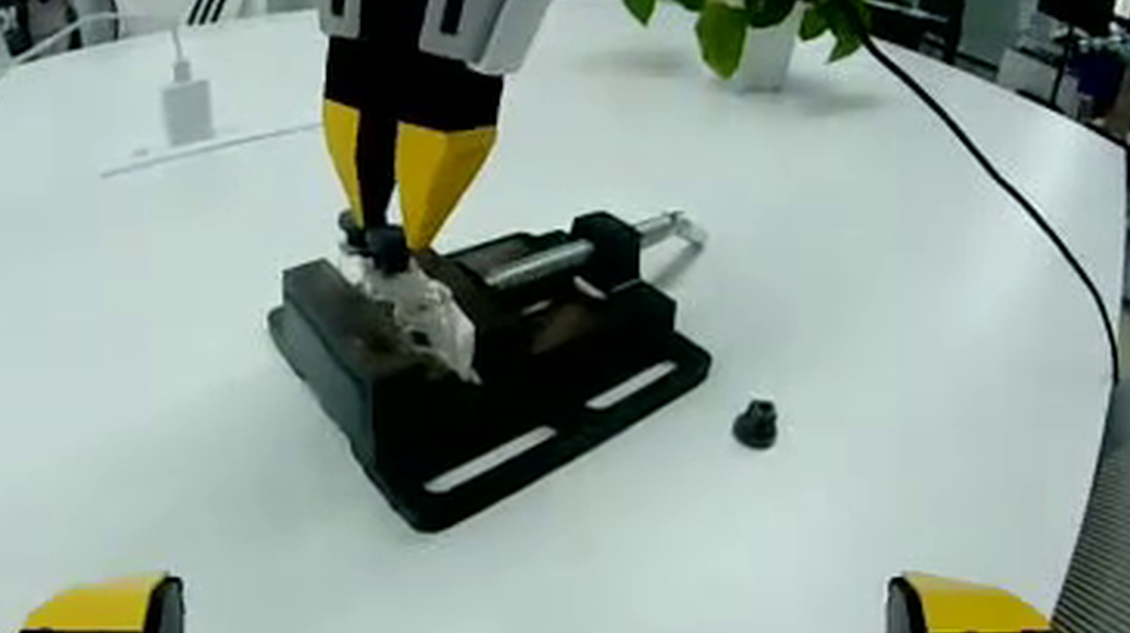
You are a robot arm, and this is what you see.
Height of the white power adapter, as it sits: 51 millimeters
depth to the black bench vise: 253 millimeters
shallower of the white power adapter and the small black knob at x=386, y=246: the small black knob
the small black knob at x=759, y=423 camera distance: 244 millimeters
